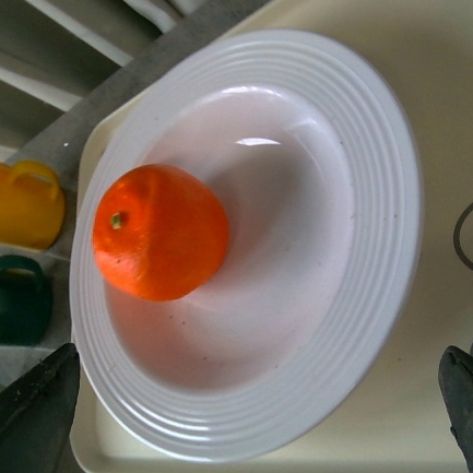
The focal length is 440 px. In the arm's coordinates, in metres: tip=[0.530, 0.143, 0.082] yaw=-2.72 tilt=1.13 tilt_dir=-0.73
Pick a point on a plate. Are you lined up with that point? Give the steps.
Plate: at (281, 118)
Spot straight below the gripper: (414, 406)
Offset right in the picture ≈ -0.032 m
Offset up in the picture ≈ 0.144 m
Picture right, in the arm's axes = (cos(yaw), sin(yaw)) = (cos(-2.72), sin(-2.72)) = (-0.912, -0.409)
Picture up, in the arm's axes = (-sin(yaw), cos(yaw)) = (0.409, -0.912)
Move = offset right × picture right + offset up × picture up = -0.032 × (-0.912, -0.409) + 0.144 × (0.409, -0.912) = (0.088, -0.118) m
New position = tip + move = (0.530, 0.143) + (0.088, -0.118) = (0.618, 0.025) m
Length of the move = √(0.088² + (-0.118)²) = 0.147 m
Lined up (within 0.02 m)? 0.147 ≥ 0.02, so no
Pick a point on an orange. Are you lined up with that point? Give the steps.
Orange: at (162, 225)
Spot straight below the gripper: (414, 406)
Offset right in the picture ≈ -0.083 m
Offset up in the picture ≈ 0.083 m
Picture right, in the arm's axes = (cos(yaw), sin(yaw)) = (cos(-2.72), sin(-2.72)) = (-0.912, -0.409)
Picture up, in the arm's axes = (-sin(yaw), cos(yaw)) = (0.409, -0.912)
Move = offset right × picture right + offset up × picture up = -0.083 × (-0.912, -0.409) + 0.083 × (0.409, -0.912) = (0.110, -0.042) m
New position = tip + move = (0.530, 0.143) + (0.110, -0.042) = (0.640, 0.101) m
Length of the move = √(0.110² + (-0.042)²) = 0.118 m
Lined up (within 0.02 m)? 0.118 ≥ 0.02, so no
